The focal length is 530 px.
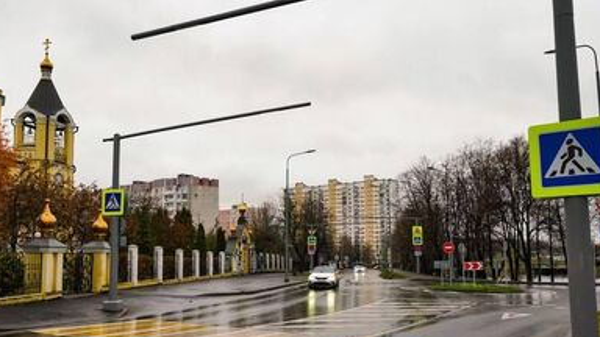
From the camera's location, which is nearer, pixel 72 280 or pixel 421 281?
pixel 72 280

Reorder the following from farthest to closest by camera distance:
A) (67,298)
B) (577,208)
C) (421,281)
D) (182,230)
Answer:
(182,230) > (421,281) > (67,298) > (577,208)

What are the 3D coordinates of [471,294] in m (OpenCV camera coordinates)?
(9.70, 7.19, 29.85)

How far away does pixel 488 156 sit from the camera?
51907 millimetres

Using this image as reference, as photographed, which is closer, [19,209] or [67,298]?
[67,298]

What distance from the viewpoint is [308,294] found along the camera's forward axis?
95.8 feet

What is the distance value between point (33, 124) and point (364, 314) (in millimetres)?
42130

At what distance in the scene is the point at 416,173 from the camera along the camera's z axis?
199ft

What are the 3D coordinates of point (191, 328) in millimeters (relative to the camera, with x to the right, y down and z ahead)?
(-2961, 4378, 14091)

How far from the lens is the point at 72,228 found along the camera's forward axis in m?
34.1

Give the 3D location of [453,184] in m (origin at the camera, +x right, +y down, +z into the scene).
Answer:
(16.23, 1.86, 56.41)

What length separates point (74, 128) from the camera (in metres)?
51.9

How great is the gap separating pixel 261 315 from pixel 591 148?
13.4 metres

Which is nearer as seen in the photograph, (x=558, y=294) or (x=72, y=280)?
(x=72, y=280)

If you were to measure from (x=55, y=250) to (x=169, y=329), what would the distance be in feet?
33.7

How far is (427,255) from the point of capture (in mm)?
74848

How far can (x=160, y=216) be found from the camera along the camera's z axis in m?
59.6

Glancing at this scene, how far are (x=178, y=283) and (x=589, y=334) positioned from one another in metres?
30.6

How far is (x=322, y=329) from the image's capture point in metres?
13.8

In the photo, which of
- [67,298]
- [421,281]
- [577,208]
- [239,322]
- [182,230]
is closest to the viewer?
[577,208]

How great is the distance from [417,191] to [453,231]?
22.4ft

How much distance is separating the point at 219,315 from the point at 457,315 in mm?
8031

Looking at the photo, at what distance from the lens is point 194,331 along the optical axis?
13.4 m
